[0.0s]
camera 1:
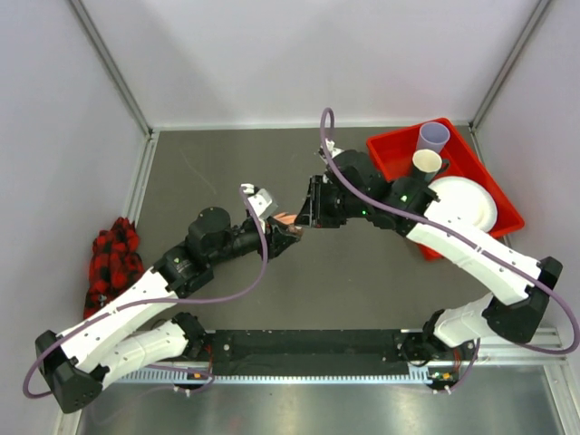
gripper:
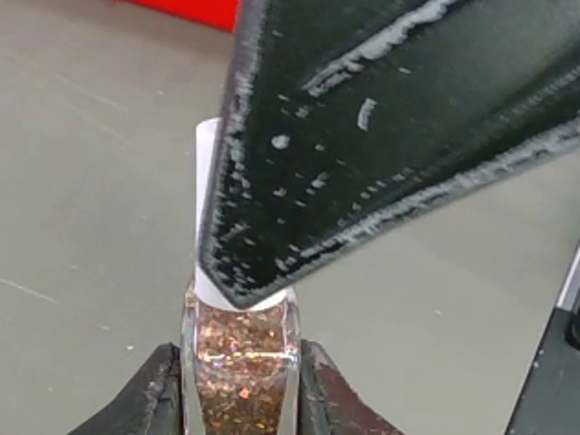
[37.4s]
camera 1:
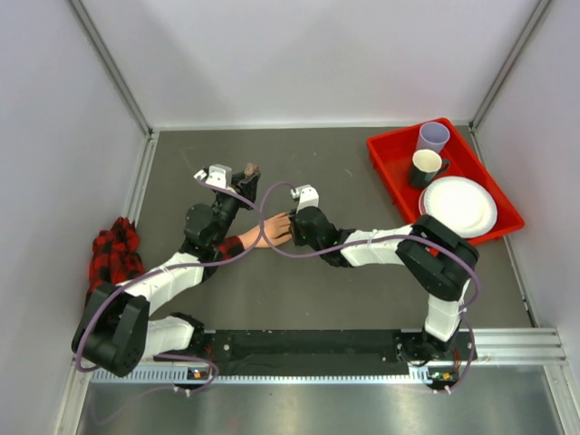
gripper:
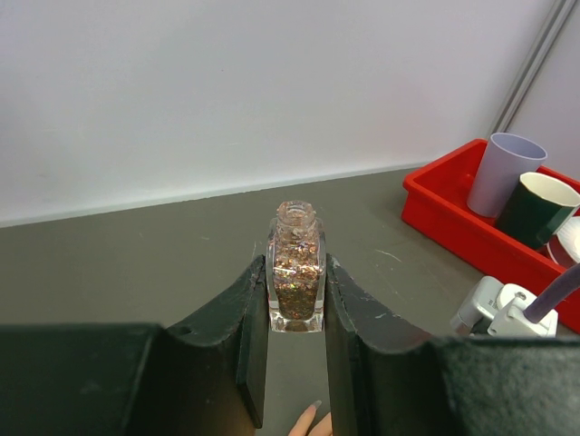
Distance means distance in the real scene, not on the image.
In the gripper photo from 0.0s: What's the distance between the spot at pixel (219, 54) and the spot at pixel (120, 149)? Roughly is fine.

Around 114 millimeters.

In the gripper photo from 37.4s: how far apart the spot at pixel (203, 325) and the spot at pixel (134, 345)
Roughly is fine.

Around 45 millimeters.

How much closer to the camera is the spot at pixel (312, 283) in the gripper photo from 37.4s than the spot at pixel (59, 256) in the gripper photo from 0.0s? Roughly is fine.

299 millimeters.

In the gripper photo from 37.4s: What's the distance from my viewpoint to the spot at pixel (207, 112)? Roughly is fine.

Around 524 millimeters.

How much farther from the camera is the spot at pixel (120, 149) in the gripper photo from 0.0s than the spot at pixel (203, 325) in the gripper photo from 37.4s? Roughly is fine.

385 millimeters.

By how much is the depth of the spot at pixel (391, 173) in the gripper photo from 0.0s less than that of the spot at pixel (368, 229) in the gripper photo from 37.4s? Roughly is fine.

460 millimeters.

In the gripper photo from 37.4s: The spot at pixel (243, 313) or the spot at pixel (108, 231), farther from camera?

The spot at pixel (108, 231).

